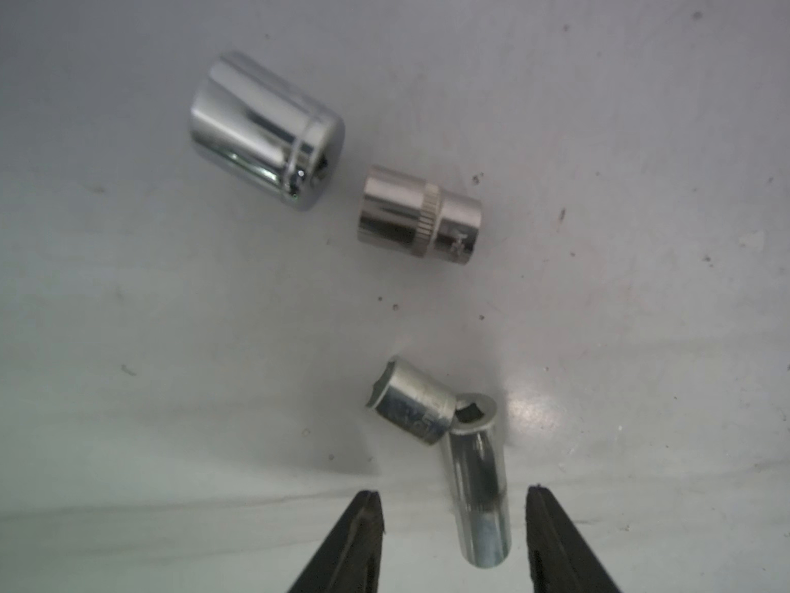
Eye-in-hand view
Q1. In the wrist camera image, does the short silver socket near x=412, y=401 need to be moved right or left to be at the short shiny steel socket near x=262, y=131? Answer in JSON.
A1. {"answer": "left"}

Q2. vertically in the picture, does the short silver socket near x=412, y=401 go down or up to reach the short shiny steel socket near x=262, y=131? Answer in JSON.
A2. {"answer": "up"}

